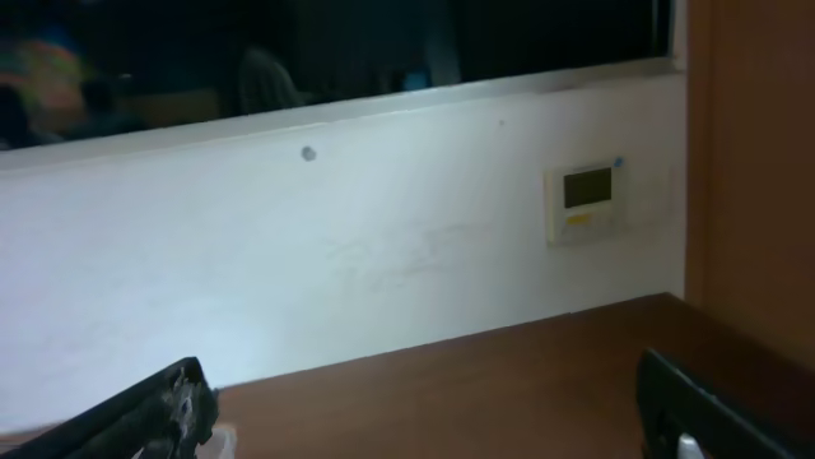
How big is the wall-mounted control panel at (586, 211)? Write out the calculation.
Actual size ≈ 12.2 cm
Edges: (583, 166), (589, 239)
Size in the image = √((589 − 583)² + (239 − 166)²) = 73 px
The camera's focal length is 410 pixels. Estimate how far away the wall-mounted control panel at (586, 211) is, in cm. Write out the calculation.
Depth = focal length × actual size / size in the image = 410 × 12.2 / 73 = 68.5 cm
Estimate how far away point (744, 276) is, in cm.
61.5
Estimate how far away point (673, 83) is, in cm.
62.9
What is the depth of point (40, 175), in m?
0.524
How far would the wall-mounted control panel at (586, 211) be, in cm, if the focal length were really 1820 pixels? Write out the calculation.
Depth = focal length × actual size / size in the image = 1820 × 12.2 / 73 = 304.2 cm
